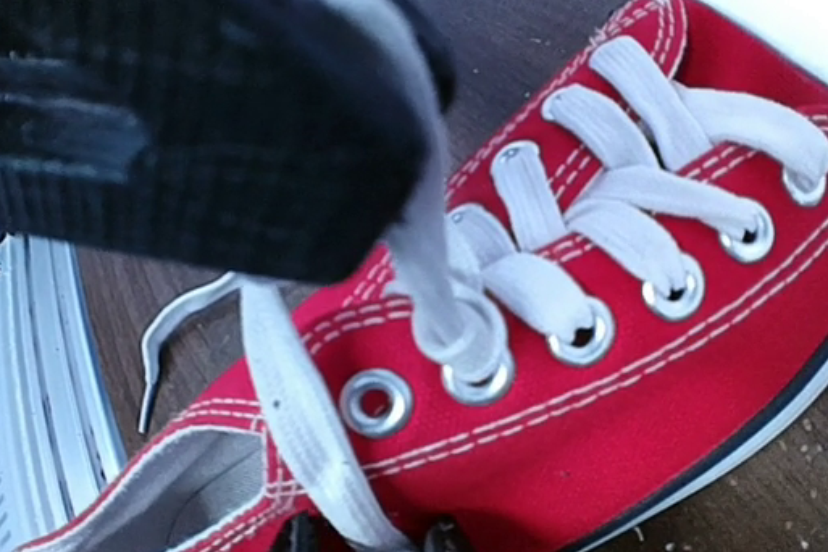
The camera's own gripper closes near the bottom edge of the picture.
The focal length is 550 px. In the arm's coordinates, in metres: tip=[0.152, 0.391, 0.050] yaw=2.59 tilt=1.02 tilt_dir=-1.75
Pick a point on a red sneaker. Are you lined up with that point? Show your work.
Red sneaker: at (638, 297)
Going straight down, the gripper lands at: (370, 538)
Error right in the picture ~ 0.055 m
Error up in the picture ~ 0.031 m
Picture right, in the arm's axes = (cos(yaw), sin(yaw)) = (cos(2.59), sin(2.59)) = (-0.852, 0.524)
Picture up, in the arm's axes = (-sin(yaw), cos(yaw)) = (-0.524, -0.852)
Move = error right * picture right + error up * picture up = 0.055 * (-0.852, 0.524) + 0.031 * (-0.524, -0.852) = (-0.063, 0.002) m
Target = tip + move = (0.152, 0.391) + (-0.063, 0.002) = (0.089, 0.393) m
Distance to move = sqrt((-0.063)**2 + 0.002**2) = 0.063 m
Lined up (within 0.02 m)? 0.063 >= 0.02, so no
